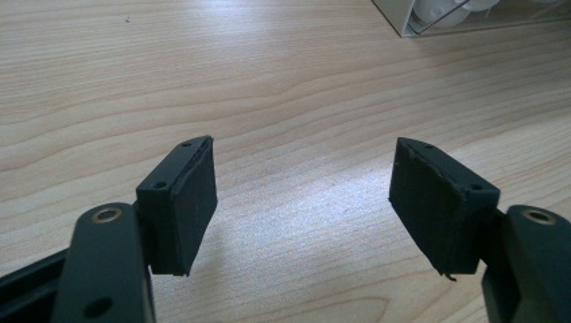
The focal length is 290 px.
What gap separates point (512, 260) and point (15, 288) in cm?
10.3

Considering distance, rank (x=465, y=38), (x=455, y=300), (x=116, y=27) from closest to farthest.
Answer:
1. (x=455, y=300)
2. (x=116, y=27)
3. (x=465, y=38)

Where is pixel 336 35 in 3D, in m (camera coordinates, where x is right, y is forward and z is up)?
(0.038, 0.212, 0.091)

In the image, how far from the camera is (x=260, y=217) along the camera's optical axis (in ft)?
0.439

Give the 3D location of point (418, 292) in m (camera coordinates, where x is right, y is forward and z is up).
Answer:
(0.058, 0.125, -0.057)

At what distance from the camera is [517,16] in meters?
0.242

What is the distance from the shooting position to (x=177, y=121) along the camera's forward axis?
155mm

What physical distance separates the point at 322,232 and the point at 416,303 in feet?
0.160

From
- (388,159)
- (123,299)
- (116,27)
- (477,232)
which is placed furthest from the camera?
(116,27)

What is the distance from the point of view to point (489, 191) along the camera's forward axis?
70 mm

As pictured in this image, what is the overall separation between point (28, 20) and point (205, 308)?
0.665ft

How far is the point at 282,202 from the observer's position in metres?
0.139

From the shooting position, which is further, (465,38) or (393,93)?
(465,38)

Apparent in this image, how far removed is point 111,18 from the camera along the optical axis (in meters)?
0.190

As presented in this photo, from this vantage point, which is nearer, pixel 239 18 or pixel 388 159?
pixel 388 159

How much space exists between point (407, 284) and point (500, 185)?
3.38 inches

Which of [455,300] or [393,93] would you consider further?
[393,93]

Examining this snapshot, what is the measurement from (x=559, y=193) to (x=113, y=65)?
26.6 centimetres

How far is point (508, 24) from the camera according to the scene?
249 mm

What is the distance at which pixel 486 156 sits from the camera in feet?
0.561

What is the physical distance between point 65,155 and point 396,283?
0.533ft

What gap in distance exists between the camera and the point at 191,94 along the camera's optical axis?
16.6 centimetres

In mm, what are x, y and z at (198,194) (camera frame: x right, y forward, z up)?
(-26, 89, -10)
